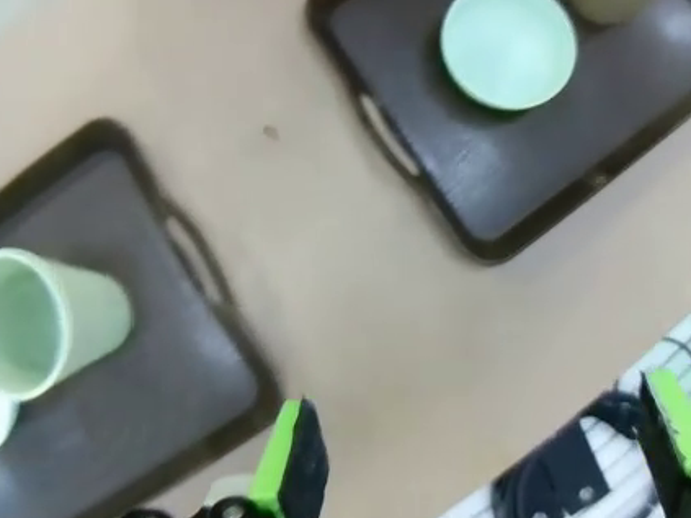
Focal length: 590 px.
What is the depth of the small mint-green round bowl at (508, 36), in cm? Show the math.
Actual size ≈ 11.7 cm
Edges: (441, 44), (575, 44)
Size in pixels = 575 − 441 = 134 px
Depth = focal length × actual size / size in pixels = 590 × 11.7 / 134 = 51.5 cm
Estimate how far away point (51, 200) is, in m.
0.42
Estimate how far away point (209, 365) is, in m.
0.44
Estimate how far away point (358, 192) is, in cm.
50.4
